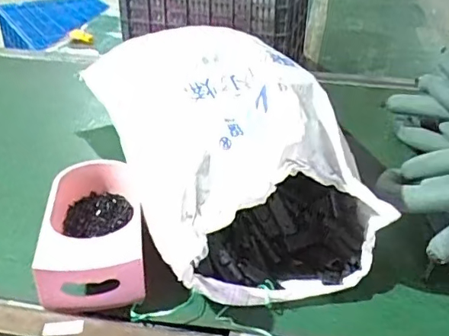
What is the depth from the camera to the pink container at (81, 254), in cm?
85.4
